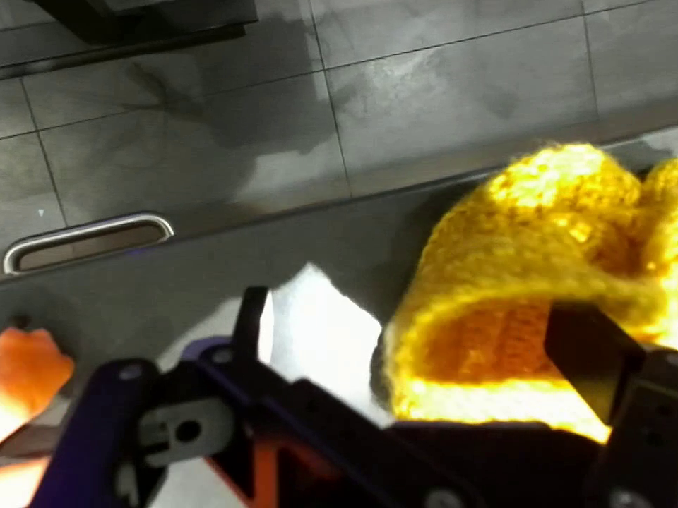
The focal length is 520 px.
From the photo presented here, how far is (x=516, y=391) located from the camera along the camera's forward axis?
0.549 ft

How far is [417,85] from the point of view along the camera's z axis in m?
1.161

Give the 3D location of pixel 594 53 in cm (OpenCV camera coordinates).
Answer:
(59.4, -46.8, 123.8)

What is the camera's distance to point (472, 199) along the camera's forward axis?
0.204 metres

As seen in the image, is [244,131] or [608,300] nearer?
[608,300]

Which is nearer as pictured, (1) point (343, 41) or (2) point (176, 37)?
(2) point (176, 37)

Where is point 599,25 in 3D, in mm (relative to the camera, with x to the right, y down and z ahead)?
(603, -529, 1229)

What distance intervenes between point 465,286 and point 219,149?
3.296ft

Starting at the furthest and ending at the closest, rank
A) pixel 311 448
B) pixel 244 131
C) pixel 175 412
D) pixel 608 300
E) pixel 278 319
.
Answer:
pixel 244 131
pixel 278 319
pixel 608 300
pixel 175 412
pixel 311 448

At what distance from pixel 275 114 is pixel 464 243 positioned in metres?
0.986

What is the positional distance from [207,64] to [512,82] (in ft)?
2.248

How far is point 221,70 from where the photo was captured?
106.9 centimetres

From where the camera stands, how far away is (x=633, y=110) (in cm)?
128.2

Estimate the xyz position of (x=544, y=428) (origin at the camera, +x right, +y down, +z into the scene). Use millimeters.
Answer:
(38, 32, 98)

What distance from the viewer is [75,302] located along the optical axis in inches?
8.34

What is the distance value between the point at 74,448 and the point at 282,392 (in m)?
0.036

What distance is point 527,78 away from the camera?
1215 millimetres

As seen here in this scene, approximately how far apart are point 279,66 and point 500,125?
52.5cm

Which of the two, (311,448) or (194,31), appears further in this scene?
(194,31)

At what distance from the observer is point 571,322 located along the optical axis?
0.495 feet

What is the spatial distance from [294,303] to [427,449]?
0.147m

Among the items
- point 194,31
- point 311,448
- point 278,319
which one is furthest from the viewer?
point 194,31

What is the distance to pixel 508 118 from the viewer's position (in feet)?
4.006
